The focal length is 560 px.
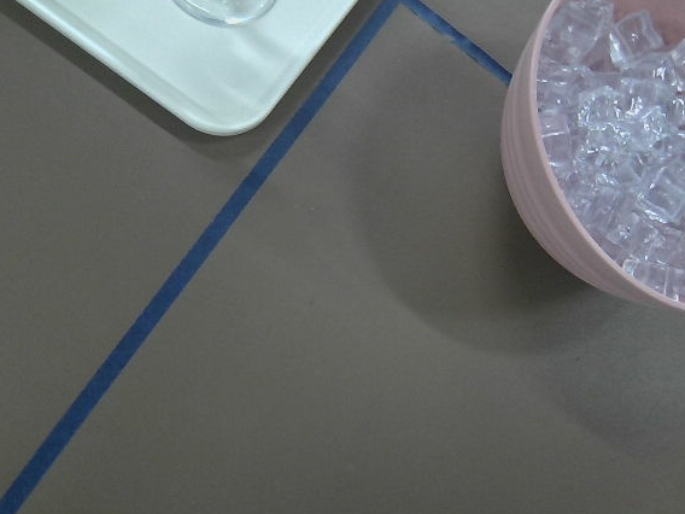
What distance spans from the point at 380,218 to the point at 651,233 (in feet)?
0.496

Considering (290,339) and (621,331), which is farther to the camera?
(621,331)

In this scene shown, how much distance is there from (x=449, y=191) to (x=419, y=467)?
0.165 metres

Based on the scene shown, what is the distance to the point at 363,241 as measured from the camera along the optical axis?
0.332 m

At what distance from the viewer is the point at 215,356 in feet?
1.000

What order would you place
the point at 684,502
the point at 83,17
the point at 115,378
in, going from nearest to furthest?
1. the point at 115,378
2. the point at 83,17
3. the point at 684,502

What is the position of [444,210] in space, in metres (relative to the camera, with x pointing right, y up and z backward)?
(0.063, 0.029, -0.347)

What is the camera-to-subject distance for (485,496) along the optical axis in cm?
32.4

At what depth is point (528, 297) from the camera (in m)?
0.350

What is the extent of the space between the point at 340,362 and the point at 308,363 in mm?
19

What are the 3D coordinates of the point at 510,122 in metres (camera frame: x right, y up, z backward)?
(0.087, 0.070, -0.290)

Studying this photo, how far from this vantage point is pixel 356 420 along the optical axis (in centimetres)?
31.5

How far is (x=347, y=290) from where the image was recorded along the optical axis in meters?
0.326

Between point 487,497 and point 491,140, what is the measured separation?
21.9 centimetres

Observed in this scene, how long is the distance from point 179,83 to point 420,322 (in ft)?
0.645

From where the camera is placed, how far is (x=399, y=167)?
1.131 feet

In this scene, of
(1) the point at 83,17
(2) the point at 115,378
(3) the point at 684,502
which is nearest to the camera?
(2) the point at 115,378

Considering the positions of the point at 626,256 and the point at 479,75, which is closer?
the point at 626,256

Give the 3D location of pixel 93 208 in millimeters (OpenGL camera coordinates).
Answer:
(-134, 26, -303)

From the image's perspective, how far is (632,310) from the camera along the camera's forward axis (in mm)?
365

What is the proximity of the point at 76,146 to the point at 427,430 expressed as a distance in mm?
251

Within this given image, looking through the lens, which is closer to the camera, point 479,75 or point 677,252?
point 677,252

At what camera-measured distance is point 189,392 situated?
299 mm
